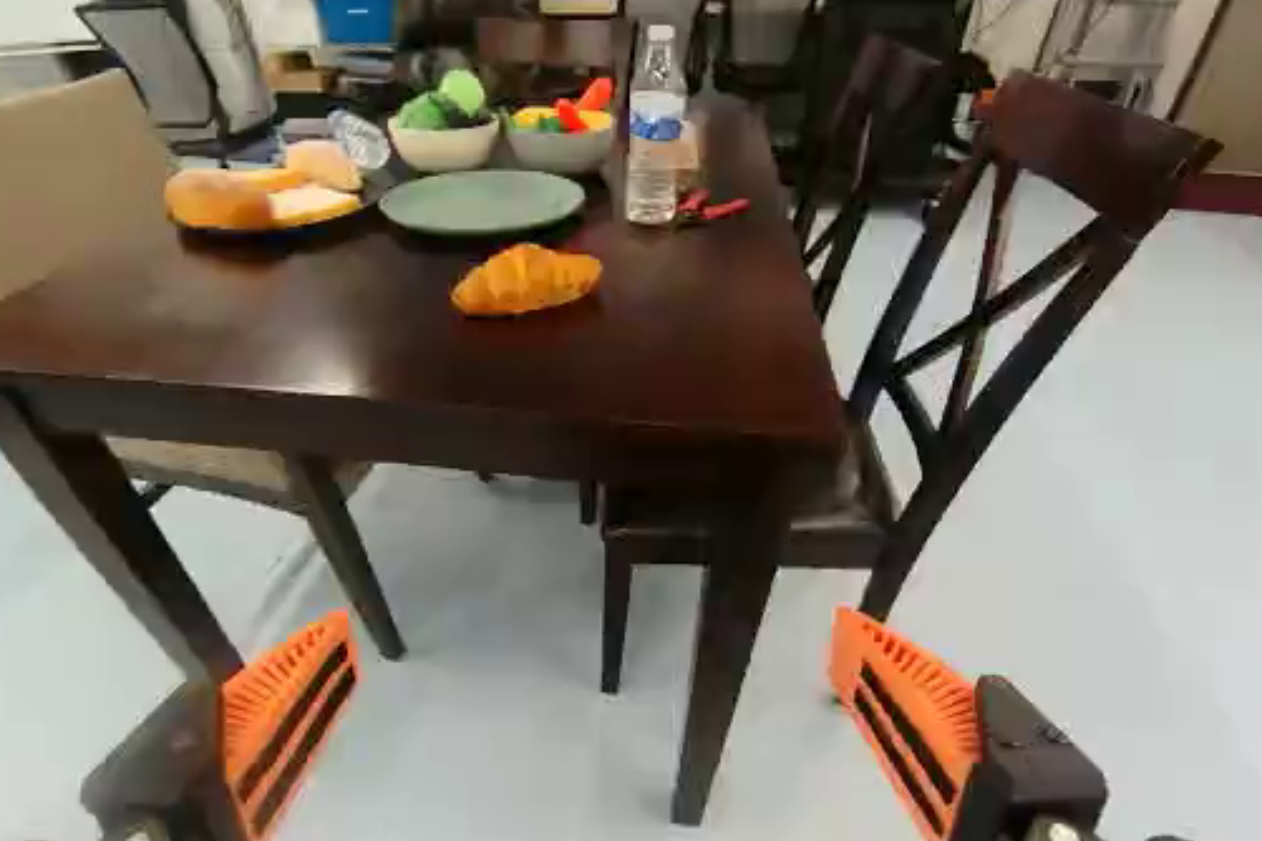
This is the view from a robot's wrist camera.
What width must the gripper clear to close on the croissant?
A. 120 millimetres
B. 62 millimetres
B.
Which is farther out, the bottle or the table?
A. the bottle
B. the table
A.
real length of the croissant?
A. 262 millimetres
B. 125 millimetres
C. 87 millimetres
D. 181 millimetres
B.
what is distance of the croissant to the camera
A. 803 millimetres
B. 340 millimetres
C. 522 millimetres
C.
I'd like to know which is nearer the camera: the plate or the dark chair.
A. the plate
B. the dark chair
B.
